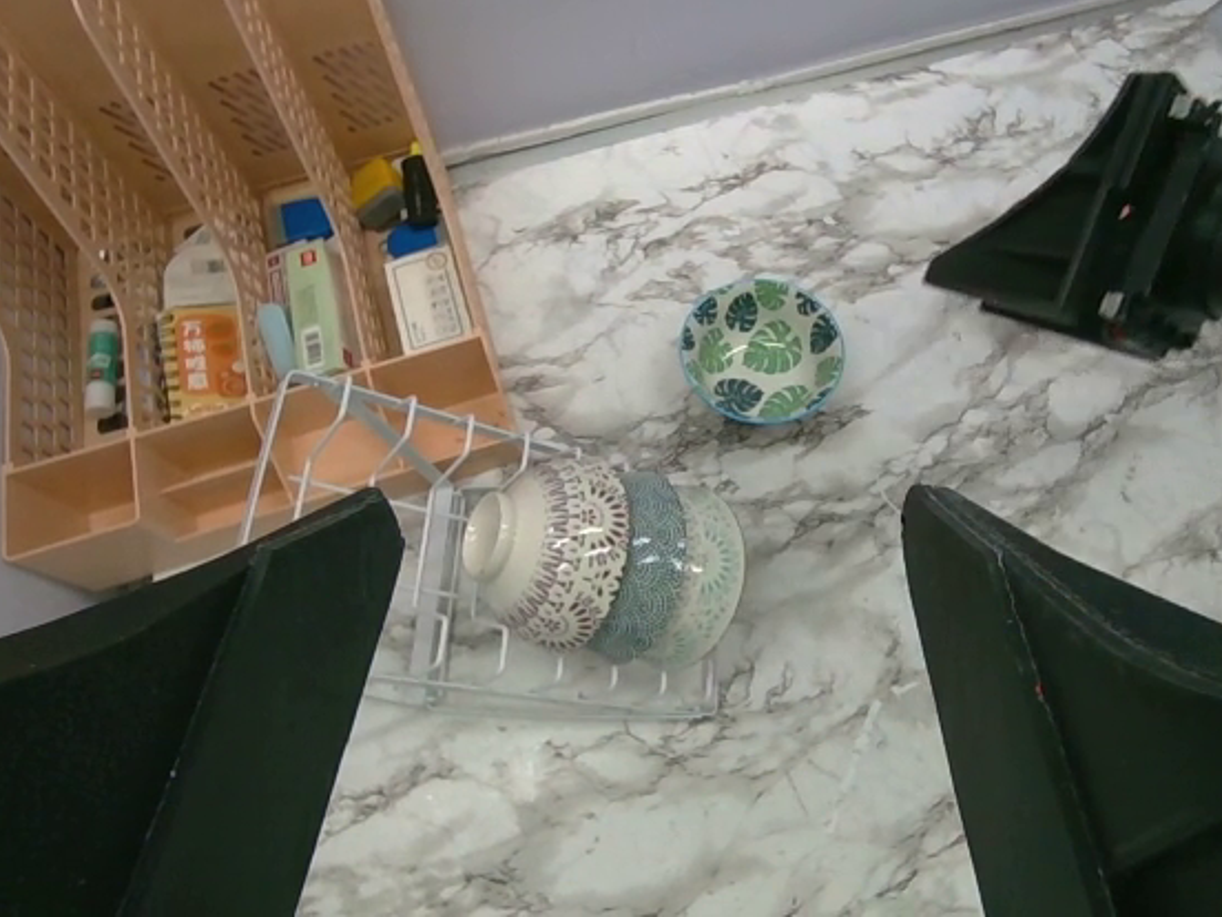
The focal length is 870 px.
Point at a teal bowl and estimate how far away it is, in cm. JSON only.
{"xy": [760, 342], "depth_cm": 69.3}
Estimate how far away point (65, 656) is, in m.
0.079
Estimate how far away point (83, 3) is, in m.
0.518
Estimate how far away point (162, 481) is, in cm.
59.3
